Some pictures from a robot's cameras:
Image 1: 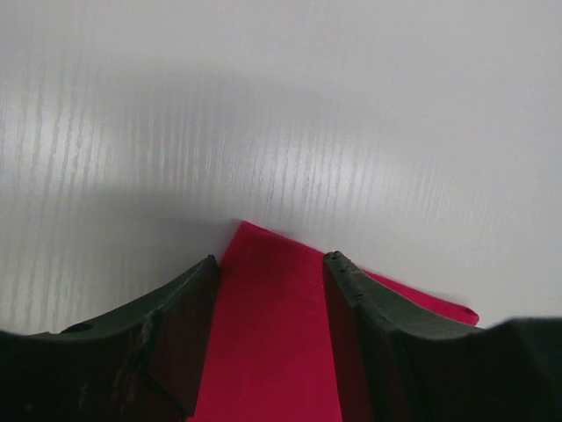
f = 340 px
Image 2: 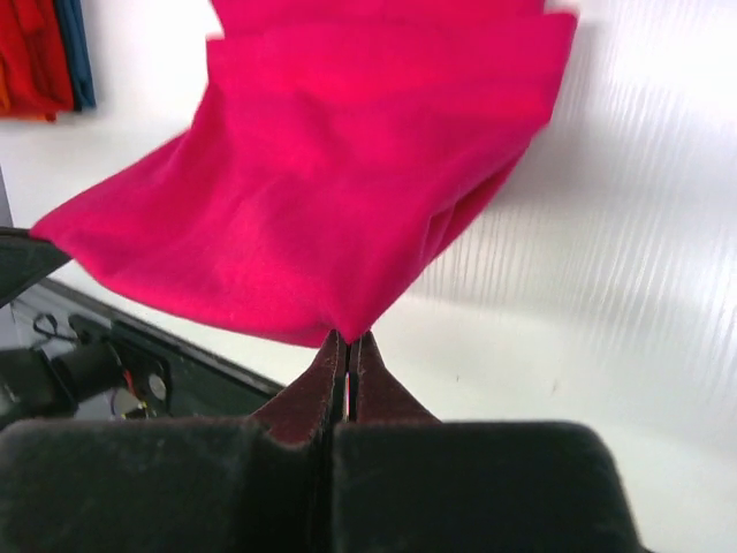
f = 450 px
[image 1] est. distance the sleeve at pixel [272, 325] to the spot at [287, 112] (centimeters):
9.9
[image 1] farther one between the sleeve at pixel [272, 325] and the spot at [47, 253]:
sleeve at pixel [272, 325]
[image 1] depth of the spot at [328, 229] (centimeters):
16.9
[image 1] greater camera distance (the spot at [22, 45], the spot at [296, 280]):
spot at [296, 280]
